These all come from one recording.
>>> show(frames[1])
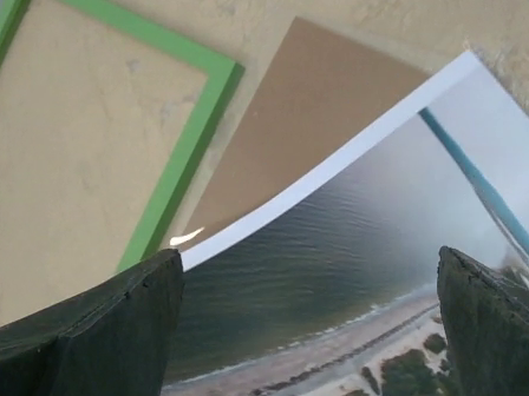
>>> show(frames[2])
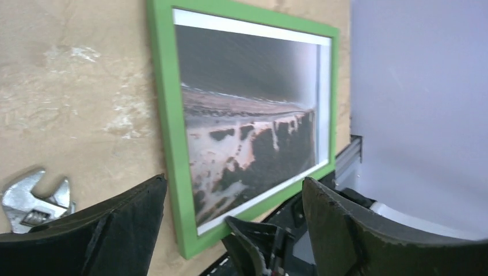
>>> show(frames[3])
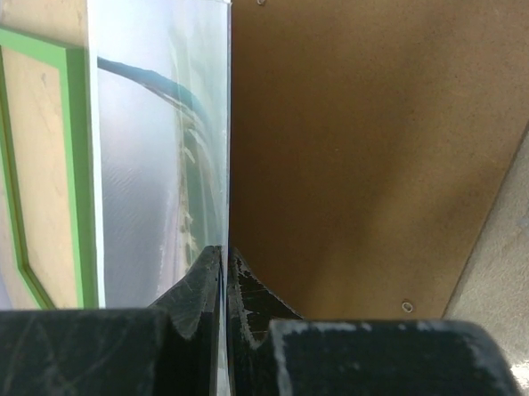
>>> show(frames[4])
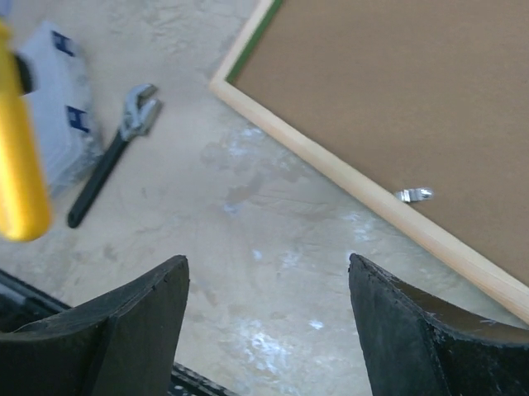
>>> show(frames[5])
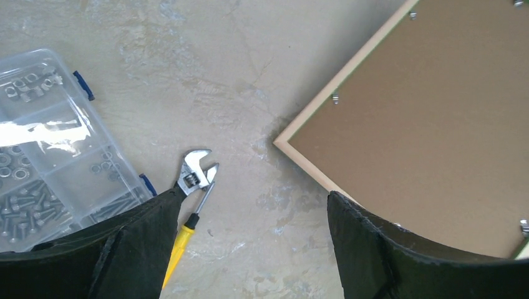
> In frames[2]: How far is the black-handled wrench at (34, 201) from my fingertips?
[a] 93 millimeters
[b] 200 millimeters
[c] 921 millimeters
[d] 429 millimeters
b
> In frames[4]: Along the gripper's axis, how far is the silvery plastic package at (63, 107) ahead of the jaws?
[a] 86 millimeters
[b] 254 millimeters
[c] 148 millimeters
b
